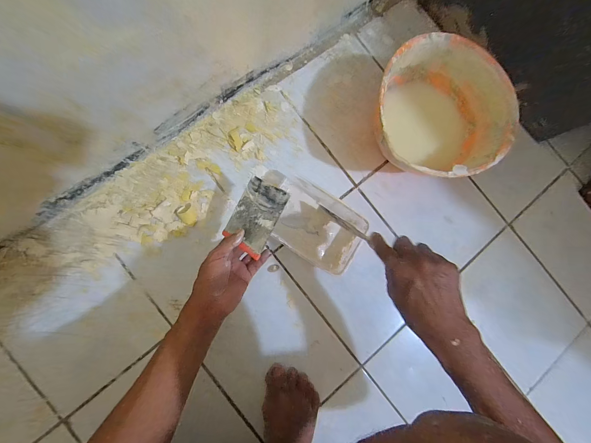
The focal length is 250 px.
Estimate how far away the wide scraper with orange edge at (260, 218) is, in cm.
36.5
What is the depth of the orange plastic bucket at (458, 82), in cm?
43.7
